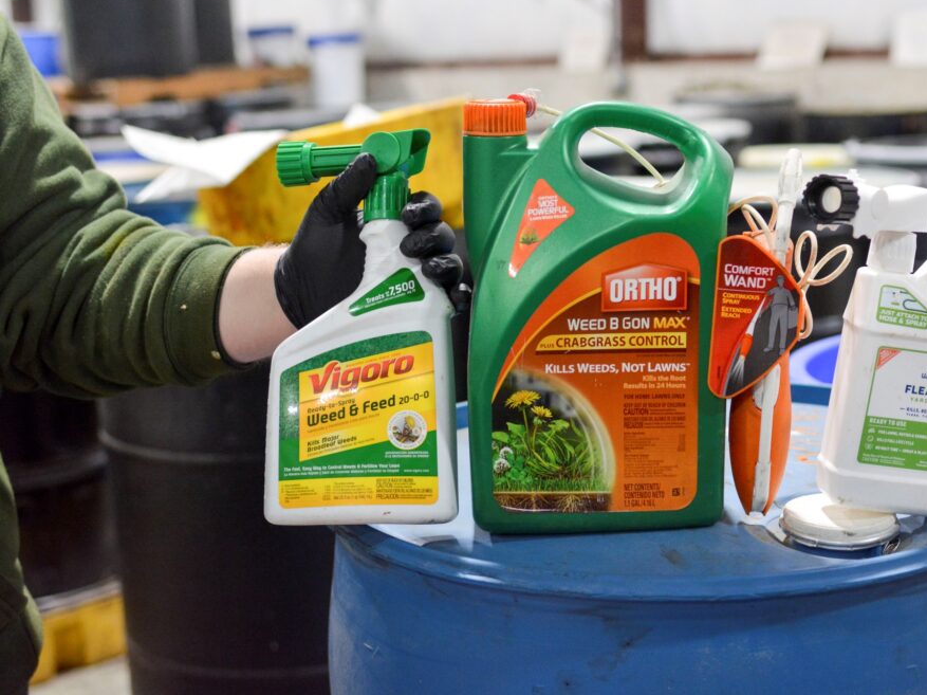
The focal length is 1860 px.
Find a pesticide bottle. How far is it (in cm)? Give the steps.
Pixel: (590, 327)
Edges: (577, 109), (603, 528)
Size in the image = √((603 − 577)² + (528 − 109)²) = 420 px
Physical size ≈ 32.9 cm
Distance = focal length × physical size / size in the image = 1860 × 32.9 / 420 = 145.7 cm
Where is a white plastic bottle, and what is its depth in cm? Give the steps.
Pixel: (365, 400)
Edges: (339, 520), (394, 208)
Size in the image = √((394 − 339)² + (520 − 208)²) = 317 px
Physical size ≈ 25.2 cm
Distance = focal length × physical size / size in the image = 1860 × 25.2 / 317 = 147.9 cm
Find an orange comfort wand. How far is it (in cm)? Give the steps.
Pixel: (772, 389)
Edges: (749, 513), (795, 149)
Size in the image = √((795 − 749)² + (513 − 149)²) = 367 px
Physical size ≈ 29.3 cm
Distance = focal length × physical size / size in the image = 1860 × 29.3 / 367 = 148.5 cm
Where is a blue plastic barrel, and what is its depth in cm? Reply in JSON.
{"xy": [698, 604], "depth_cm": 136.8}
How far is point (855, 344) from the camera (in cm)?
143.2
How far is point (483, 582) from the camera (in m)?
1.396
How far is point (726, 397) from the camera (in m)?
1.460
